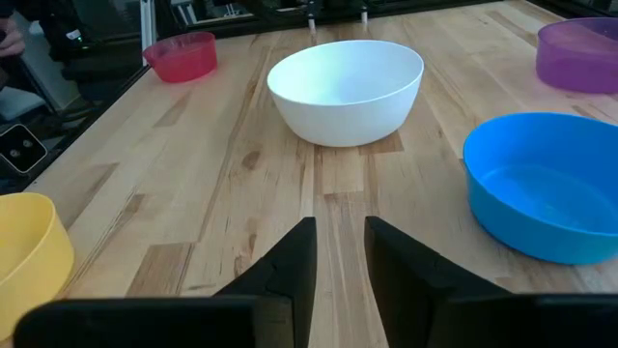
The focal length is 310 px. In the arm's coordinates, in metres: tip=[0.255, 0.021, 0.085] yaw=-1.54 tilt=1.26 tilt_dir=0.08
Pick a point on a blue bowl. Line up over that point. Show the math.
Blue bowl: at (546, 188)
Where the gripper would land: below the image
Offset right in the image ~ 0.162 m
Offset up in the image ~ 0.112 m
Image right, in the arm's axes = (cos(yaw), sin(yaw)) = (cos(-1.54), sin(-1.54)) = (0.031, -1.000)
Image up, in the arm's axes = (-sin(yaw), cos(yaw)) = (1.000, 0.031)
Move = offset right * image right + offset up * image up = 0.162 * (0.031, -1.000) + 0.112 * (1.000, 0.031) = (0.117, -0.159) m
Goal = tip + move = (0.255, 0.021) + (0.117, -0.159) = (0.372, -0.138) m
Length of the move = sqrt(0.117**2 + (-0.159)**2) = 0.197 m
Already lined up (within 0.02 m)? 0.197 >= 0.02, so no
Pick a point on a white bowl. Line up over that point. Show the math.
White bowl: at (346, 87)
Where the gripper would land: below the image
Offset right in the image ~ 0.020 m
Offset up in the image ~ 0.307 m
Image right, in the arm's axes = (cos(yaw), sin(yaw)) = (cos(-1.54), sin(-1.54)) = (0.031, -1.000)
Image up, in the arm's axes = (-sin(yaw), cos(yaw)) = (1.000, 0.031)
Move = offset right * image right + offset up * image up = 0.020 * (0.031, -1.000) + 0.307 * (1.000, 0.031) = (0.308, -0.010) m
Goal = tip + move = (0.255, 0.021) + (0.308, -0.010) = (0.563, 0.011) m
Length of the move = sqrt(0.308**2 + (-0.010)**2) = 0.308 m
Already lined up (within 0.02 m)? 0.308 >= 0.02, so no
